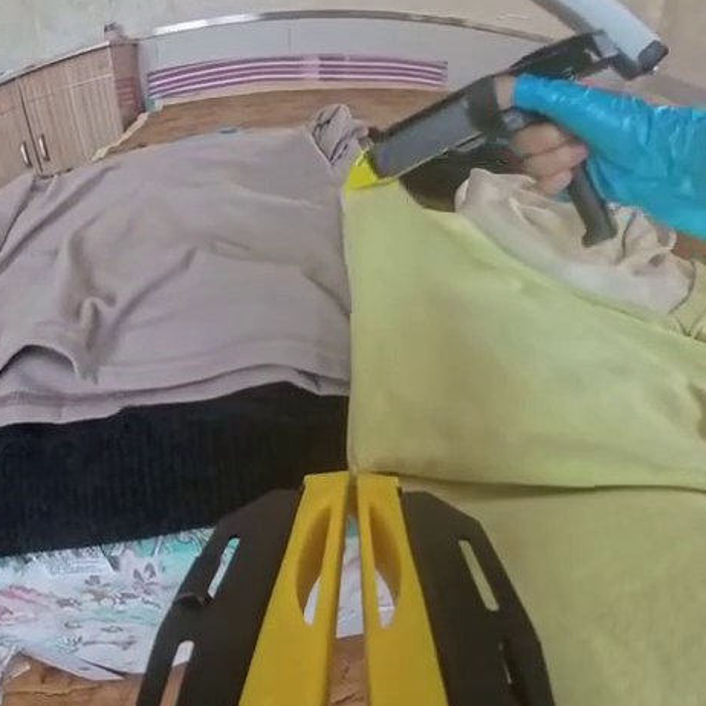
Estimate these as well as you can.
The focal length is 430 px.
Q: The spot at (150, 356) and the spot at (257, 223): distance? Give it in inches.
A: It's about 7.8 in.
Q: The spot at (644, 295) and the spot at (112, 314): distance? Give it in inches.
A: It's about 19.2 in.
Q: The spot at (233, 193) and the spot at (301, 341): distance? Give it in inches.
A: It's about 12.3 in.
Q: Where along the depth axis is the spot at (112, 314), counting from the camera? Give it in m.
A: Close to 0.275 m.
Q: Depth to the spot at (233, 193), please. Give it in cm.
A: The spot at (233, 193) sits about 49.3 cm away.
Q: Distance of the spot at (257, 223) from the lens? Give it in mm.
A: The camera is 415 mm from the spot at (257, 223).
